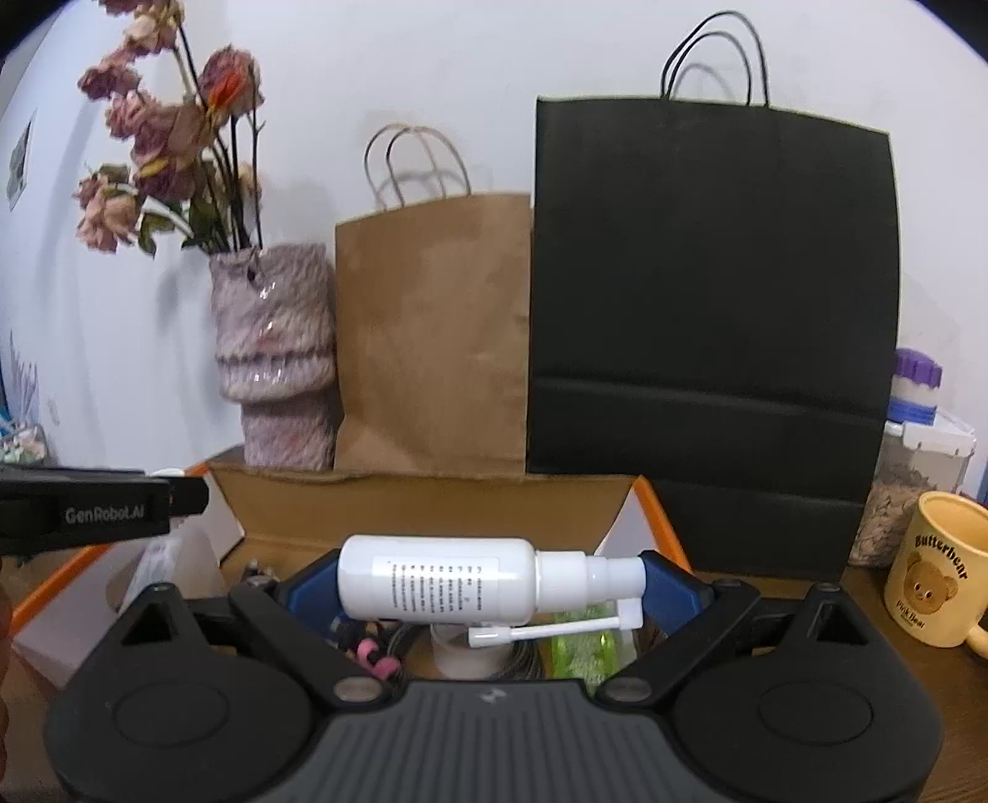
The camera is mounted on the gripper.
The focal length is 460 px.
Does a 50 millimetres opening suffice to grasp the white container at [409, 578] across its width?
=> yes
Can you tell how far the white container at [409, 578] is from the camera, in mm? Roughly is fine. Write numbers in words.
=> one hundred sixteen millimetres
How much distance lies between the white container at [409, 578] and the black paper bag at [715, 252], point to point, in mm? Roughly is fine. Write numbers in words.
=> two hundred fifty-four millimetres
